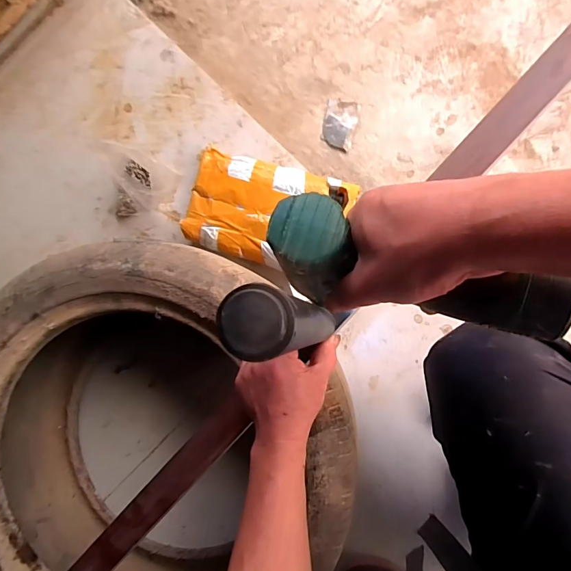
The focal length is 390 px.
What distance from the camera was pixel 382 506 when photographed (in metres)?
0.632

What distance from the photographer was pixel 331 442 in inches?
17.98

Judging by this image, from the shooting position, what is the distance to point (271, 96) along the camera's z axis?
87.6 centimetres

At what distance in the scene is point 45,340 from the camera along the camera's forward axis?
0.565m

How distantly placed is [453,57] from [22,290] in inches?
34.70

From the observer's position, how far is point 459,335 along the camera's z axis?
36.7cm

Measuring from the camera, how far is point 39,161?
88.0cm

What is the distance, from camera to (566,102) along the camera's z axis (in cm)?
79.0

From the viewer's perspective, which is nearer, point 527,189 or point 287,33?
point 527,189

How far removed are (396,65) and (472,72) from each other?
0.150 metres

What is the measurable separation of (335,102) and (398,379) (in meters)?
0.577

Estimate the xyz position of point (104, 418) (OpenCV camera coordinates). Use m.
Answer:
(-0.355, 0.267, 0.757)

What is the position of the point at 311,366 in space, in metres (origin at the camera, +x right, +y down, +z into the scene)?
(0.027, 0.084, 0.385)

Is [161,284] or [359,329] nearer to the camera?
[161,284]

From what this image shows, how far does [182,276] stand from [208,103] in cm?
43.5

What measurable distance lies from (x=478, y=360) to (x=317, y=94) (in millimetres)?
697

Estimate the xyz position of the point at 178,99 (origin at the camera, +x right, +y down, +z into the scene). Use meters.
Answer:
(-0.199, -0.345, 0.805)

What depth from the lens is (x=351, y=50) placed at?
2.842 feet

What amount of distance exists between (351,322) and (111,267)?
1.286ft

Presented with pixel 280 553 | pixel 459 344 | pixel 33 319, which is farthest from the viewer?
pixel 33 319

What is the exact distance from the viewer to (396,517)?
2.034ft

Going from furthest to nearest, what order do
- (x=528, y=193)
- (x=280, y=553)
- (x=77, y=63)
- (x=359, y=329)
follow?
(x=77, y=63) → (x=359, y=329) → (x=280, y=553) → (x=528, y=193)

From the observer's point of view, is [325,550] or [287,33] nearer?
[325,550]
